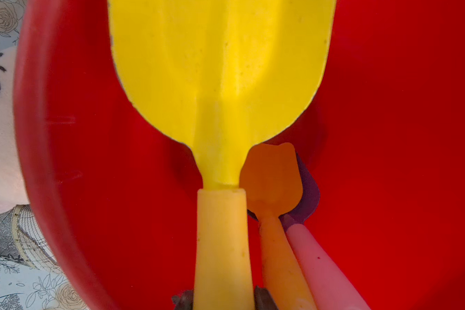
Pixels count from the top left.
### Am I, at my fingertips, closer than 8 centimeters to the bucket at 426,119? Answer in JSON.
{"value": false}

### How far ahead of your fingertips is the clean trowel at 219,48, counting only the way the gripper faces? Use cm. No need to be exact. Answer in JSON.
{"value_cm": 4}

